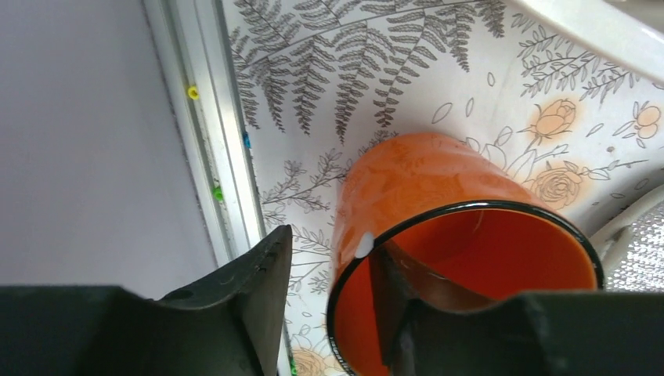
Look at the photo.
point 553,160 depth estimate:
6.8in
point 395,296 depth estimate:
3.2in
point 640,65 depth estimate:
3.1in
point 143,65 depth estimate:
6.2in
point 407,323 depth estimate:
2.8in
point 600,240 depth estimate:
7.0in
